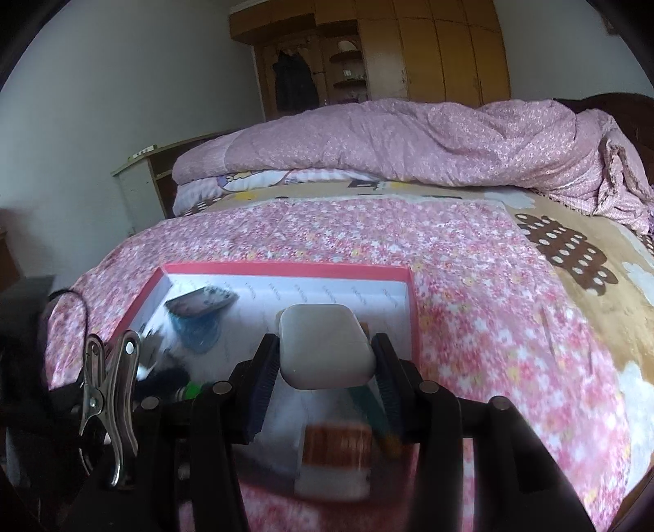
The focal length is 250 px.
**Along the viewing direction, how far away is pixel (465, 103)? Measure in mm. Return JSON.**
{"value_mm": 1886}

**From where this photo was taken, how far away is pixel (185, 156)? Measure in mm. Return JSON.**
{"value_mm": 756}

**What depth does the camera see pixel (469, 115) at? Measure in mm. Return JSON.**
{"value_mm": 468}

**Distance from camera: which is greater, pixel (241, 108) or pixel (360, 472)? Return JSON.**
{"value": "pixel (241, 108)"}

**How far is it from pixel (185, 156) over to pixel (360, 472)? Measure in mm. Return JSON.**
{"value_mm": 1013}

**Range to pixel (347, 474)? Measure in mm. Return JSON.**
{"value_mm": 93}

**What's the depth to pixel (267, 343)? Measure in mm. Return JSON.**
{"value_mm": 108}

